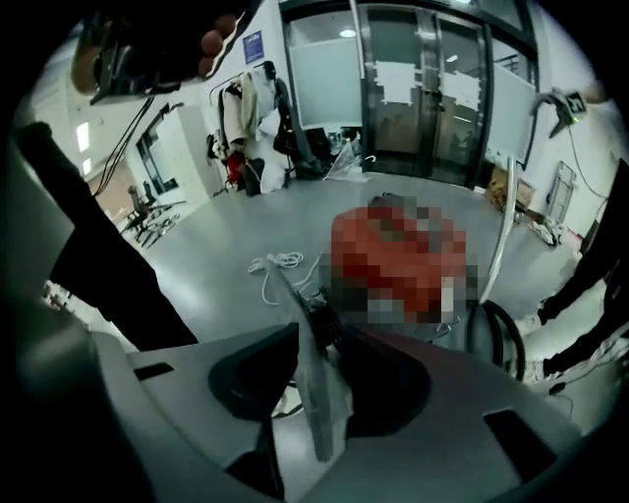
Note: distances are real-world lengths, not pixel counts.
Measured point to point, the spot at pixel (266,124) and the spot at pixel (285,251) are 1.6 metres apart.
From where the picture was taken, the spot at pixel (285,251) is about 0.9 metres away.
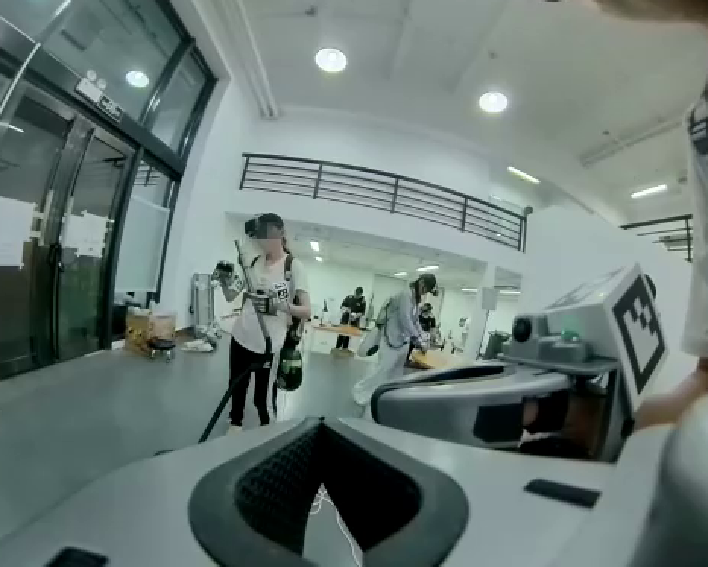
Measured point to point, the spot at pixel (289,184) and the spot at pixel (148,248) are 2.9 metres apart.
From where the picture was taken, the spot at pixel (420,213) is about 4.8 metres away.
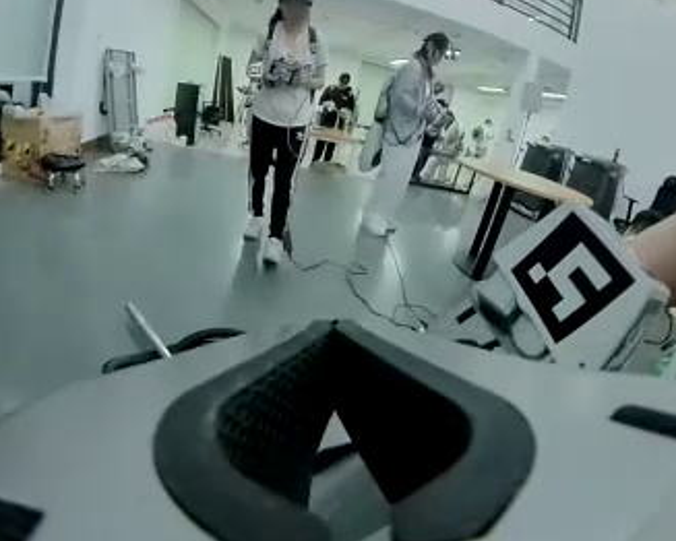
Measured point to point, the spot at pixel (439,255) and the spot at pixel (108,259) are 2.3 metres apart.
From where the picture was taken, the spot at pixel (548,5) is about 3.2 metres away.
